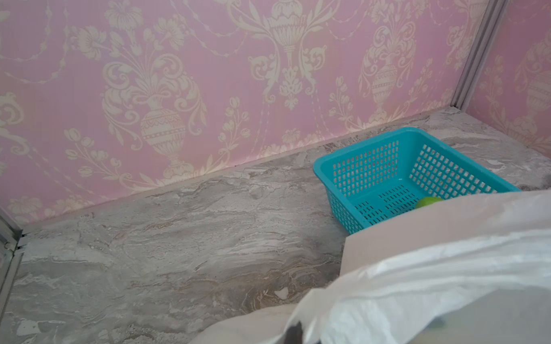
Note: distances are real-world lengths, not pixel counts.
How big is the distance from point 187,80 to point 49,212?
1.237 feet

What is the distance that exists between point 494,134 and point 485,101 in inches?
5.92

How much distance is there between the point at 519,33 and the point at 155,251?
990mm

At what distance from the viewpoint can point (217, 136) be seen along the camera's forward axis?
0.632m

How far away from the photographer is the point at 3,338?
1.330 feet

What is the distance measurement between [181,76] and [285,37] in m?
0.216

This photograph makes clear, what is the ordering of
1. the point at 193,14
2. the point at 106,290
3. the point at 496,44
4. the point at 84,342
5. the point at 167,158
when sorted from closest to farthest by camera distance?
1. the point at 84,342
2. the point at 106,290
3. the point at 193,14
4. the point at 167,158
5. the point at 496,44

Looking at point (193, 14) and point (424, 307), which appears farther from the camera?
point (193, 14)

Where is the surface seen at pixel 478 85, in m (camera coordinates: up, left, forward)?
(0.253, -0.639, 0.797)

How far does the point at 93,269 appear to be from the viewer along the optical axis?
1.570 feet

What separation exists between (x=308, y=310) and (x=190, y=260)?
0.428 metres

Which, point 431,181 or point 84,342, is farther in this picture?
point 431,181

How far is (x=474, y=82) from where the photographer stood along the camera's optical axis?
2.607ft

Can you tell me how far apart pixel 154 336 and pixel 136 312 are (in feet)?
0.166

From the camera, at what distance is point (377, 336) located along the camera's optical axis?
8.4 cm

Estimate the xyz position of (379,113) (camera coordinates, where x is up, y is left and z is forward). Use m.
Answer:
(0.157, -0.305, 0.770)

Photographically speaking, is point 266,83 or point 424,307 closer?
point 424,307

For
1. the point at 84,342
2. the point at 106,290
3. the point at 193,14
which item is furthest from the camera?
the point at 193,14

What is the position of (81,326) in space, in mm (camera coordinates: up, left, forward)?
(-206, 272, 408)

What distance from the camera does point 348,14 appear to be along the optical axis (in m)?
0.583

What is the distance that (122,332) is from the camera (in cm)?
39.4

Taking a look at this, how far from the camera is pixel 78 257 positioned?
499 mm

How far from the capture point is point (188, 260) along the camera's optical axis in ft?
1.556
